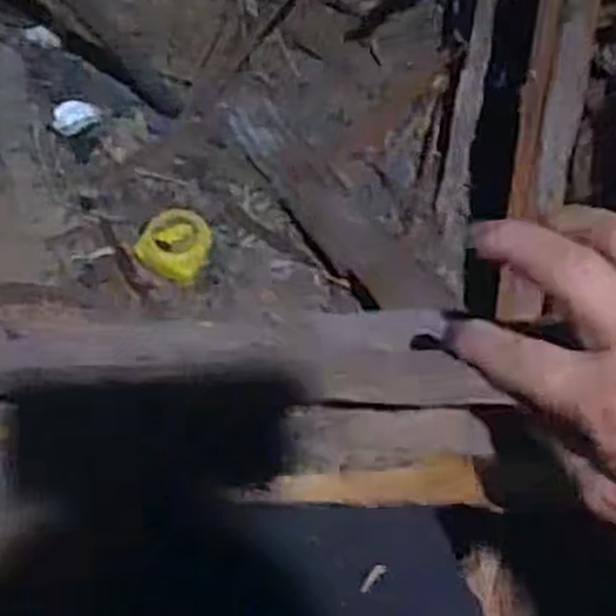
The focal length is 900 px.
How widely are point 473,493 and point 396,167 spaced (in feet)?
2.040

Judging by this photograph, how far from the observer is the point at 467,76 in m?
0.965

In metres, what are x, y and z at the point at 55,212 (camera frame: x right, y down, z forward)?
(-0.281, -0.104, 0.981)

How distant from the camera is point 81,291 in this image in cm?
92.4

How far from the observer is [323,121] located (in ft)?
3.433

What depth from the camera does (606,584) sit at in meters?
0.830

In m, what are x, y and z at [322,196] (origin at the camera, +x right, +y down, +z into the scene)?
(0.011, -0.117, 0.982)

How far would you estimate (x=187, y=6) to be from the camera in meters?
1.149

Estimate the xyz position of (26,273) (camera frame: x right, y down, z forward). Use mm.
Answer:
(-296, -35, 920)

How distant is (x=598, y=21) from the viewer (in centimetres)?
87.6

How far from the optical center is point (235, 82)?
109.7cm

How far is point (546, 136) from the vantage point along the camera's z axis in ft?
2.818

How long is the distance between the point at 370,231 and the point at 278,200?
0.390ft

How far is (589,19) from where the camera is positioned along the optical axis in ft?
2.867

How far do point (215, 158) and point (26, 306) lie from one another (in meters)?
0.290
